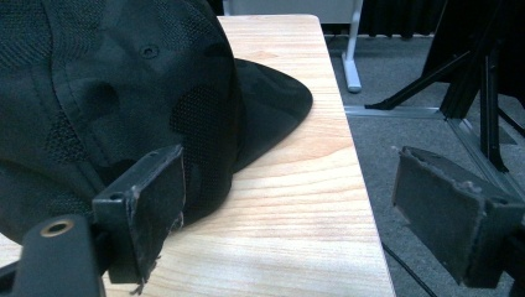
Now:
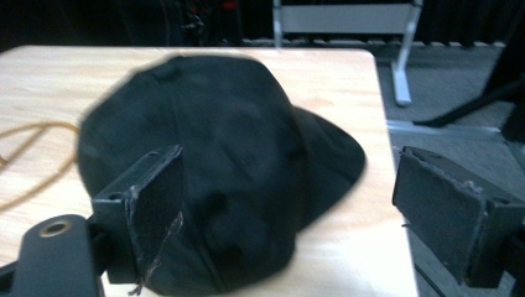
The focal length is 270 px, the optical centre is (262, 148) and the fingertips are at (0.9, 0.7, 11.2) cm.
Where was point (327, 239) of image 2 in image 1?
[270, 173]
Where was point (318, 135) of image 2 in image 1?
[261, 80]
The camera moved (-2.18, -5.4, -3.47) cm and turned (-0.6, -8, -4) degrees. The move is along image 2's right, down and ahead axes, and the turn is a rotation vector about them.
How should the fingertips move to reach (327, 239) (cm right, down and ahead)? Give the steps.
Same point in image 1: (270, 173)
Lens distortion: small
With the camera's turn undone = (270, 173) rotated by (0.6, 8, 4) degrees = (306, 172)
Parallax in y = 172 - 239 = -67 px
Pixels from centre = 172 - 148 = 24 px
Depth = (focal length * move down - pixels from centre * move ahead) / parallax = (270 * (-5.4) - 24 * (-3.47)) / (-67) = (-1458 - (-83.28)) / (-67) = -1374.72 / (-67) = 20.5 cm
Right of the camera = (x - centre x) * depth / focal length = (327 - 262) * 20.5 / 270 = 4.9 cm
Down from the camera = (y - centre y) * depth / focal length = (239 - 148) * 20.5 / 270 = 6.9 cm
From the fingertips = (right, down, depth) - fingertips = (4.9, 6.9, 20.5) - (0.9, 0.7, 11.2) = (4.0, 6.2, 9.3) cm
Is that point where the fingertips would close? no
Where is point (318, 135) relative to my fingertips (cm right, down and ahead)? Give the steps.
Same point in image 1: (261, 80)
Lens distortion: small
With the camera's turn undone = (261, 80) rotated by (0.6, 8, 4) degrees = (304, 78)
Parallax in y = 78 - 135 = -57 px
Pixels from centre = 78 - 148 = -70 px
Depth = (focal length * move down - pixels from centre * move ahead) / parallax = (270 * (-5.4) - (-70) * (-3.47)) / (-57) = (-1458 - 242.9) / (-57) = -1700.9 / (-57) = 29.8 cm
Right of the camera = (x - centre x) * depth / focal length = (318 - 262) * 29.8 / 270 = 6.2 cm
Down from the camera = (y - centre y) * depth / focal length = (135 - 148) * 29.8 / 270 = -1.4 cm
From the fingertips = (right, down, depth) - fingertips = (6.2, -1.4, 29.8) - (0.9, 0.7, 11.2) = (5.3, -2.1, 18.6) cm
Is that point where the fingertips would close? no
